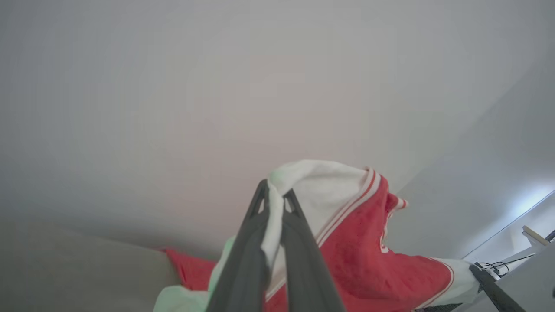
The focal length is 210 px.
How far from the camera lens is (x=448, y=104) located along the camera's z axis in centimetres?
48.2

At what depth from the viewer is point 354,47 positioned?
1.167 ft

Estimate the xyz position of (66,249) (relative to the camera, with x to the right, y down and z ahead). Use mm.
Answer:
(-228, 92, 217)

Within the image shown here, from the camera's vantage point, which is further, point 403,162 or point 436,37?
point 403,162

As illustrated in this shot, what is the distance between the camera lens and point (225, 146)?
0.383 m

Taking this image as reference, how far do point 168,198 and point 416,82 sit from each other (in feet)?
1.800

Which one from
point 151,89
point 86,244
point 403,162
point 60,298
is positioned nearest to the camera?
point 60,298

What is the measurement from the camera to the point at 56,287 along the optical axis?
0.179 metres

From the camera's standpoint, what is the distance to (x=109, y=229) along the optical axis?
15.90 inches

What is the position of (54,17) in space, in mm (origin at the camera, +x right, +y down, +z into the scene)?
(-275, -182, 240)

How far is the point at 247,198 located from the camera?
45.4 centimetres

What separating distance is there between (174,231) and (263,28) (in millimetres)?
417

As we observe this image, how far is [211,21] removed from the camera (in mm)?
285

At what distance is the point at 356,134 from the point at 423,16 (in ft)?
0.778

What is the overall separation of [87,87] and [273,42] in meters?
0.275

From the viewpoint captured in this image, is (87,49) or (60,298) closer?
(60,298)

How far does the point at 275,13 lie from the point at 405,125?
1.186ft

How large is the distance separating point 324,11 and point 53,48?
0.375 meters

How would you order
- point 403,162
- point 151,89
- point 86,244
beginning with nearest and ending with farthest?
1. point 86,244
2. point 151,89
3. point 403,162

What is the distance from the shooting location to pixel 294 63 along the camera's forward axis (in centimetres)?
34.1

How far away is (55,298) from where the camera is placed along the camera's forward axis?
17.2 cm

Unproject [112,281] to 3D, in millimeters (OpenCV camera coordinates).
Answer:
(-181, 129, 224)
